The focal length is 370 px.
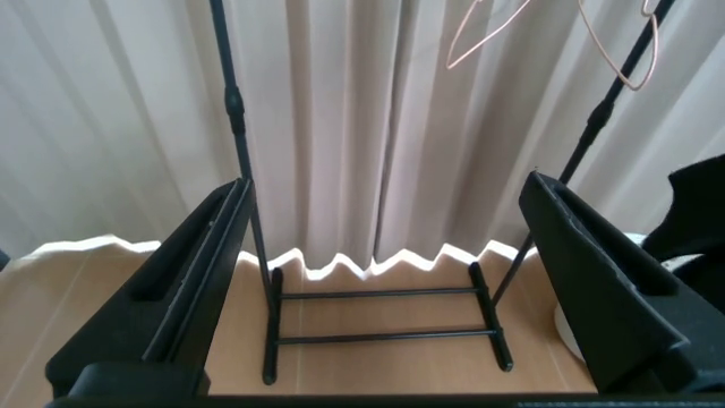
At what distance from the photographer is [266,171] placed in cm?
110.6

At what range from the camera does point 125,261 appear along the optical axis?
1.421 metres

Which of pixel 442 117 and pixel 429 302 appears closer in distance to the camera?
pixel 442 117

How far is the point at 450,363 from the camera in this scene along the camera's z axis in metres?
1.192

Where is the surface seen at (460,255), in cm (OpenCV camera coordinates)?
(39.1, 20.8, 147.6)

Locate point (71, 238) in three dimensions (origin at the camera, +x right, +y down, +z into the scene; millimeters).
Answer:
(-1081, 134, 1371)

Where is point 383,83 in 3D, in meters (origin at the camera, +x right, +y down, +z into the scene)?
(0.053, -0.292, 0.909)

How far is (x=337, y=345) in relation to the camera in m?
1.214

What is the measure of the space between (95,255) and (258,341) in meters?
0.776

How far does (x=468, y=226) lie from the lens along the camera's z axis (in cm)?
136.4

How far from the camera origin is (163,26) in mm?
806

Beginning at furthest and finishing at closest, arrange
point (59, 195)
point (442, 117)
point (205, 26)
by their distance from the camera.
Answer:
point (59, 195), point (442, 117), point (205, 26)

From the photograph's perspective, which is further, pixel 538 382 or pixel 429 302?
pixel 429 302

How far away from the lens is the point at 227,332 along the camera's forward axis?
1.223 meters

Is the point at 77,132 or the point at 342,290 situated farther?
the point at 342,290

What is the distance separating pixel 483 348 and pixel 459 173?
58.8cm

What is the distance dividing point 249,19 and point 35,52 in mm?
520

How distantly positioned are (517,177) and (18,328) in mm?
1685

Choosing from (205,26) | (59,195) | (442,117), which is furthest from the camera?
(59,195)

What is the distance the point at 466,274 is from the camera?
4.712 feet

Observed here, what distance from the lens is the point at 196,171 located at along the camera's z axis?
3.583ft

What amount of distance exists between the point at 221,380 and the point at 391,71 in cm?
100.6

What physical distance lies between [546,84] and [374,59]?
442 mm
